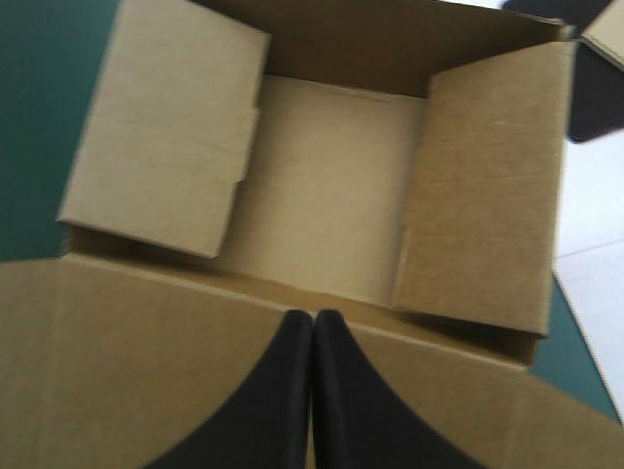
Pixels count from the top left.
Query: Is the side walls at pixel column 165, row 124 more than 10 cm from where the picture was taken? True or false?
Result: true
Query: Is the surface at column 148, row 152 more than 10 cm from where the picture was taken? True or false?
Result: true
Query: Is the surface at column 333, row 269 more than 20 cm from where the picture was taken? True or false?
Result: true
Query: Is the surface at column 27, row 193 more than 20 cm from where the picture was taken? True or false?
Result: true
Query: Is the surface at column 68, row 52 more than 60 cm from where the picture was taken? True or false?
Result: false
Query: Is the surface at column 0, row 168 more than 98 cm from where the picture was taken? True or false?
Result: false
